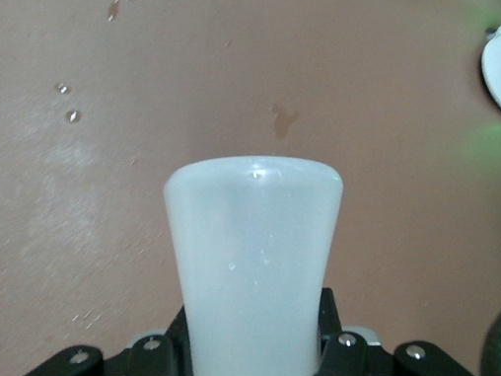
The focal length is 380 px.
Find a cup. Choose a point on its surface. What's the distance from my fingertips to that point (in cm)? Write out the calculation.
Where the fingertips would meet: pixel (261, 306), depth ≈ 16.4 cm
Cup: pixel (251, 219), depth ≈ 12.6 cm
Forward = object depth - fingertip depth = 12.6 - 16.4 = -3.8 cm
Right of the fingertips ≈ -0.1 cm
Down from the fingertips ≈ -4.3 cm
Distance = sqrt(forward^2 + right^2 + down^2) = sqrt((-3.8)^2 + (-0.1)^2 + (-4.3)^2) = 5.7 cm
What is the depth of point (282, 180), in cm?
12.8
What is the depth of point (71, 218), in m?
0.306
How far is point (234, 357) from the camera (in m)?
0.122
